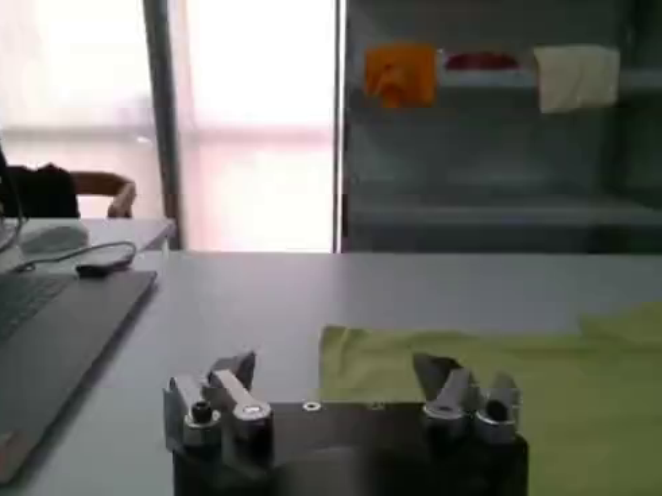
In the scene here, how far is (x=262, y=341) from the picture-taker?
45.4 cm

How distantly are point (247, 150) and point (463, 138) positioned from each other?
2.709 feet

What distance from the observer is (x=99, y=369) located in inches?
15.62

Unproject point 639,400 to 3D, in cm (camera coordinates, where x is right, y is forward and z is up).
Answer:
(25.1, 37.1, -12.5)

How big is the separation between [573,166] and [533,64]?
21.14 inches

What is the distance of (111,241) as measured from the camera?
756 millimetres

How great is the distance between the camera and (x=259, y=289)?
0.58 meters

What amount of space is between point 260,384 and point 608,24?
169.3 cm

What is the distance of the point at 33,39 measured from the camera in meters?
1.68

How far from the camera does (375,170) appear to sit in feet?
5.20

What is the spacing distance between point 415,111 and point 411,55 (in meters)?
0.41

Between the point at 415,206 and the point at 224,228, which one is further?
the point at 224,228

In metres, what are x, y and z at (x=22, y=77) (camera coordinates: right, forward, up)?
(-1.247, 1.727, 0.688)

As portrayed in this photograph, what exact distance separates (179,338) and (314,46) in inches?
57.95

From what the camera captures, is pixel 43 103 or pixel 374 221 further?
pixel 43 103

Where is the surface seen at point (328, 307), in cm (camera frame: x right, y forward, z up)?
(-0.4, 53.3, -7.2)

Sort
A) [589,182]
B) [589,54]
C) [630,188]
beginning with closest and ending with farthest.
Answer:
[589,54] < [630,188] < [589,182]

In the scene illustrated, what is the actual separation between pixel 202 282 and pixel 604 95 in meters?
1.13

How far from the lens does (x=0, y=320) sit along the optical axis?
0.45m

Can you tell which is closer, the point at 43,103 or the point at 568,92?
the point at 568,92

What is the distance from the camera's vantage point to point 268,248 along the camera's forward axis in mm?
1909

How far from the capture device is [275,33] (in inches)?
65.06

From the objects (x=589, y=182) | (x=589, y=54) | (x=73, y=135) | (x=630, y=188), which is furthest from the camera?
(x=73, y=135)
